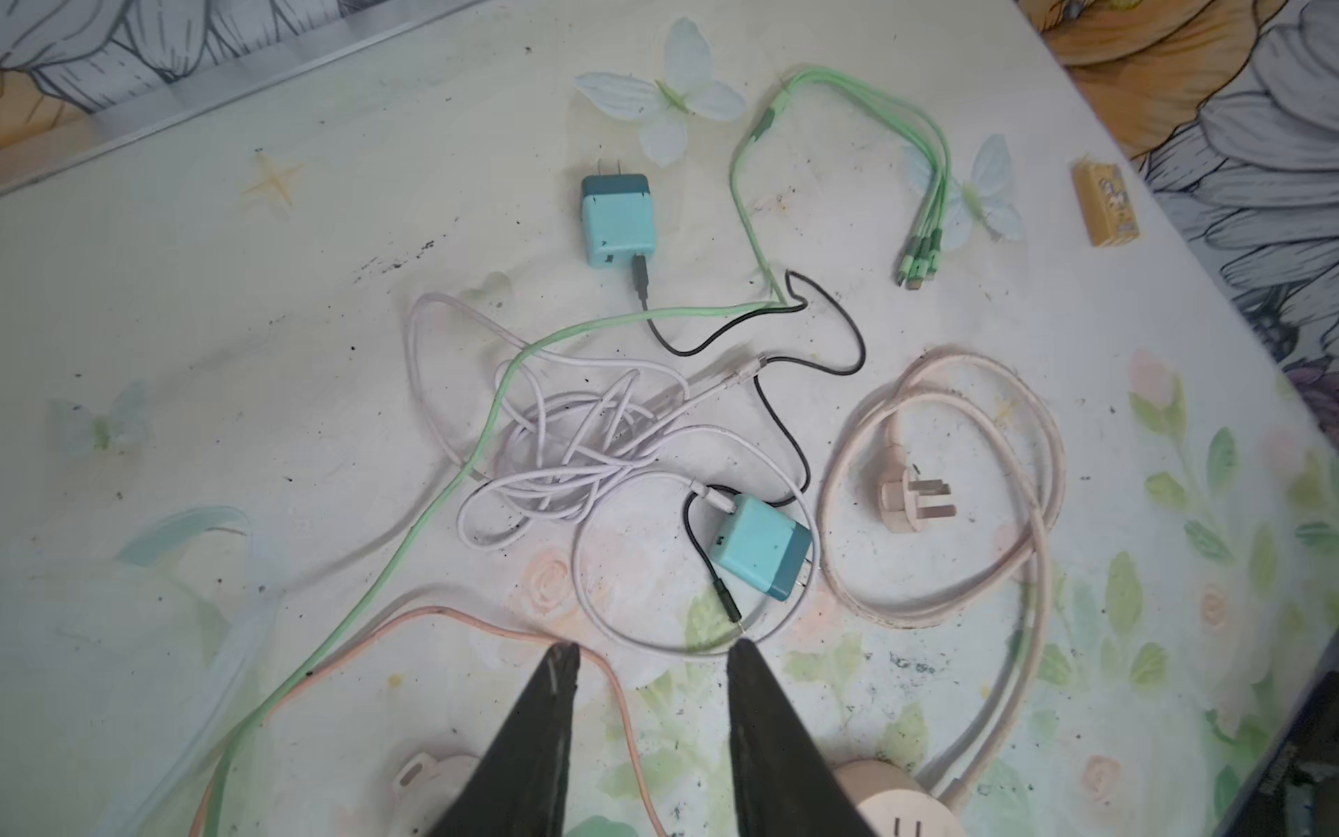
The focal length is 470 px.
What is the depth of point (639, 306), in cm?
30.0
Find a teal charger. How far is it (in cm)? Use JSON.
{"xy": [616, 196], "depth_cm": 27.9}
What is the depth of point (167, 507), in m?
0.234
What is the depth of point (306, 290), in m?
0.264
